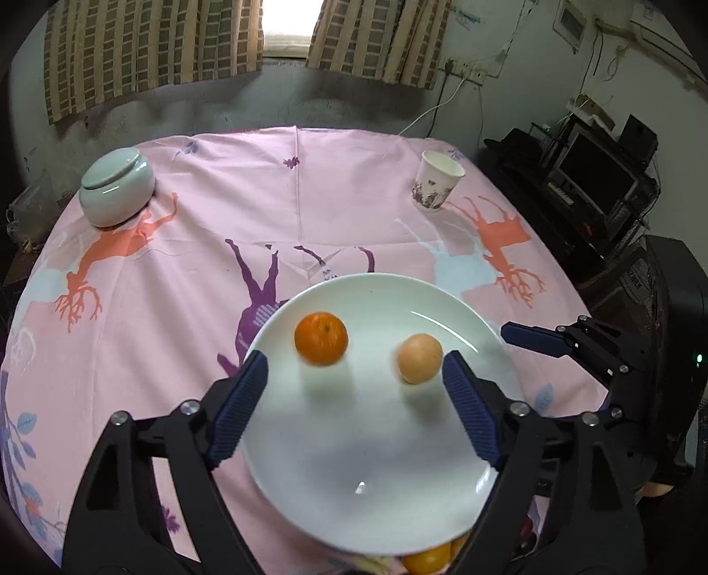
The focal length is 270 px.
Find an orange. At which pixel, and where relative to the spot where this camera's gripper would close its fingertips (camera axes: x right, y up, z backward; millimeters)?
[321,338], offset (-25, -11, -80)

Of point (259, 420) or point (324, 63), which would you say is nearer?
point (259, 420)

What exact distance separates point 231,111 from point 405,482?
3.651 ft

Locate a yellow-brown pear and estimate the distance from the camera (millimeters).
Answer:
(419,358), 221 millimeters

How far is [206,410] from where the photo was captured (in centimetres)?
7.3

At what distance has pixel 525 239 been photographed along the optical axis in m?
0.408

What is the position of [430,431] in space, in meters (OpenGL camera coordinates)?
(0.068, -0.134, -0.208)

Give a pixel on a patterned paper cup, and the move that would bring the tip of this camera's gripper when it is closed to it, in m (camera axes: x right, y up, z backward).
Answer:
(436,187), offset (0.124, 0.175, -0.247)

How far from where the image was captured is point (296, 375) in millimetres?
218

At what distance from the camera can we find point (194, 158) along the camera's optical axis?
0.401 metres

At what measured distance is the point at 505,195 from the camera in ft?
3.342

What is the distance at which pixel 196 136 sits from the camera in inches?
17.72

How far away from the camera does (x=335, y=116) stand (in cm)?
92.3

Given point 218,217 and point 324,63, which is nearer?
point 218,217

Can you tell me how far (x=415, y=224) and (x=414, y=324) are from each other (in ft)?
0.570

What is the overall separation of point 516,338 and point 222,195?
1.307 ft

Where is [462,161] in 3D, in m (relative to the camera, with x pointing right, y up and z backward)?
(0.257, 0.285, -0.567)

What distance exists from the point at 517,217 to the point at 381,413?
0.453m

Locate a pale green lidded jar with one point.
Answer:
(117, 186)

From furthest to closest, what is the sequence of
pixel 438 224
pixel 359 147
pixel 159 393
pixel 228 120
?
pixel 228 120
pixel 359 147
pixel 438 224
pixel 159 393

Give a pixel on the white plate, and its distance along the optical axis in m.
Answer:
(354,486), 0.169 m

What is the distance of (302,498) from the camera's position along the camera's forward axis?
149 millimetres
